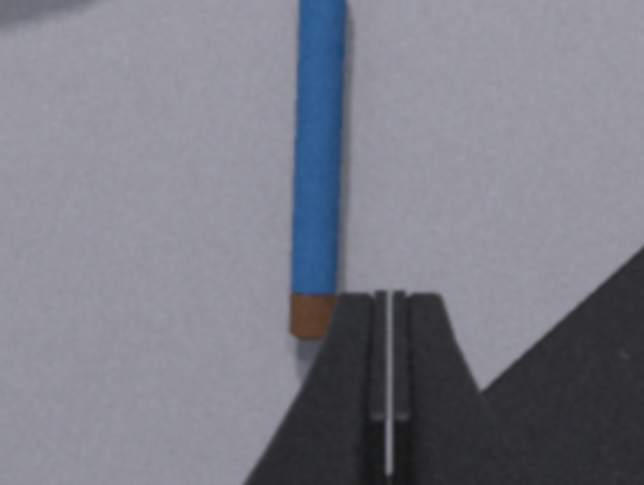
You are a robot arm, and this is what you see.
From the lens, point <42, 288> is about 0.188 m away.
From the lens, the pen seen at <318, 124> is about 0.167 m away.
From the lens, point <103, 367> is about 0.188 m away.
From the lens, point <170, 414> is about 0.188 m away.
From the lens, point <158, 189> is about 0.182 m away.
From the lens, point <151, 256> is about 0.184 m away.
